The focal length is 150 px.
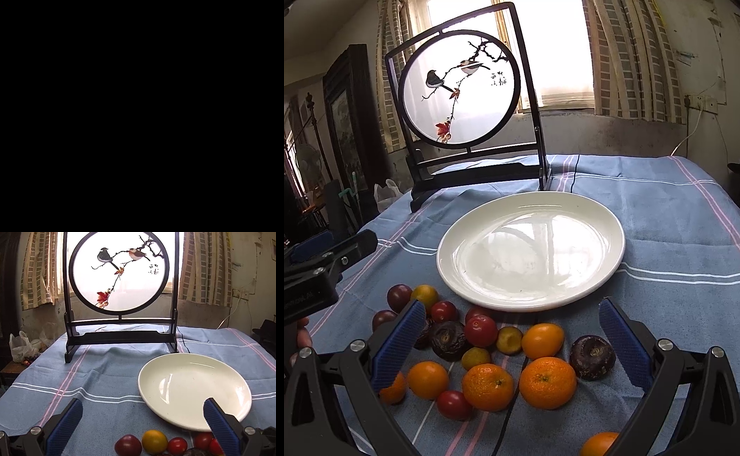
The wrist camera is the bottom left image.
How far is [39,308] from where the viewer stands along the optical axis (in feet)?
3.732

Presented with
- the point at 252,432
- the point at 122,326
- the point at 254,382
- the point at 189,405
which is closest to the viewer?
the point at 252,432

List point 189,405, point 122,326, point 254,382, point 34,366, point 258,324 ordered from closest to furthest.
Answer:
point 189,405 < point 254,382 < point 34,366 < point 122,326 < point 258,324

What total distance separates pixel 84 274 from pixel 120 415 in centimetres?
39.0

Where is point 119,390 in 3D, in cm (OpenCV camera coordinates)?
(-4.3, 10.2, 31.6)

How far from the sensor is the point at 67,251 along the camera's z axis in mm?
357

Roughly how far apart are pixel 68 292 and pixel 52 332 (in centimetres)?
94.5

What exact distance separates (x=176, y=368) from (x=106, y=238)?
42.9 cm

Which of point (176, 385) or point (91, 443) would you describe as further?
point (176, 385)

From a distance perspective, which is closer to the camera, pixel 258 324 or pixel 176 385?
pixel 176 385

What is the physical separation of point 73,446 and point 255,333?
4.774ft

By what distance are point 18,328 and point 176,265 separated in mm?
1573

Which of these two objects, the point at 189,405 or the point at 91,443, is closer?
the point at 91,443

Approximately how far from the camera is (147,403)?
0.232 m

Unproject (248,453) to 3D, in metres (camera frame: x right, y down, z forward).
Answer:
(0.052, 0.050, 0.040)

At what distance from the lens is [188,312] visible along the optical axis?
3.763ft

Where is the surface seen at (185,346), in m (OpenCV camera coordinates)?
(0.174, 0.008, 0.523)

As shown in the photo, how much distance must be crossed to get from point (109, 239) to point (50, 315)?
1.067 meters

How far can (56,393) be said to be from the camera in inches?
11.41

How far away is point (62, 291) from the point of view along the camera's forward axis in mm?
1137

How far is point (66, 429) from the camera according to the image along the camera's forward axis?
7.6cm

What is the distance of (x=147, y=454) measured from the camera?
176mm

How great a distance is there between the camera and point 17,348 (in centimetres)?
87.1
